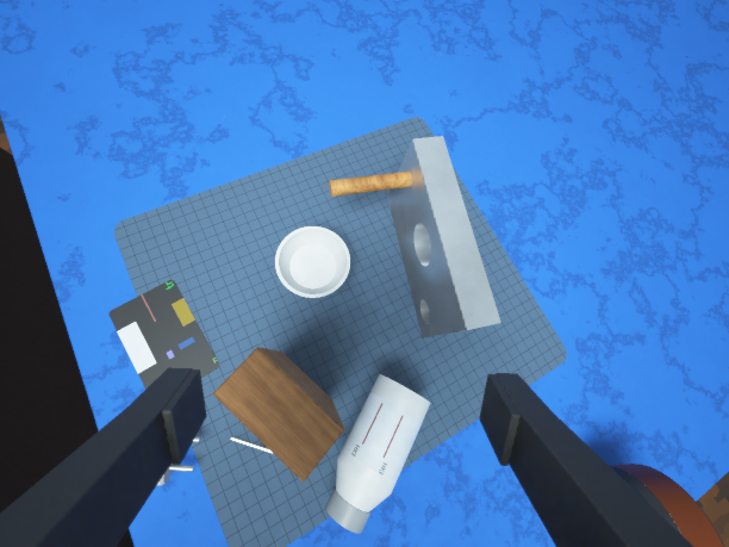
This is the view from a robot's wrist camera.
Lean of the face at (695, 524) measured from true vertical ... 61 deg
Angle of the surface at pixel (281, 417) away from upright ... 90 deg
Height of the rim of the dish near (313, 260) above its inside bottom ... 1.6 cm
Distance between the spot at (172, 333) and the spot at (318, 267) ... 13.1 cm
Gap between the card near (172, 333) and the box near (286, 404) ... 3.2 cm
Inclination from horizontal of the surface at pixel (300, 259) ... 0 deg
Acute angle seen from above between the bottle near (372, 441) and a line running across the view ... 61 deg
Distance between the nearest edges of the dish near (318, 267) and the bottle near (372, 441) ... 7.6 cm
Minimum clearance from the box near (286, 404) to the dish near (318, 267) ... 4.6 cm
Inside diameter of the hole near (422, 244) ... 3.5 cm
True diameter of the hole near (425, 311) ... 2.1 cm
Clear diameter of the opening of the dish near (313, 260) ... 5.8 cm
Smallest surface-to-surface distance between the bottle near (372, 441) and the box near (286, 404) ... 2.2 cm
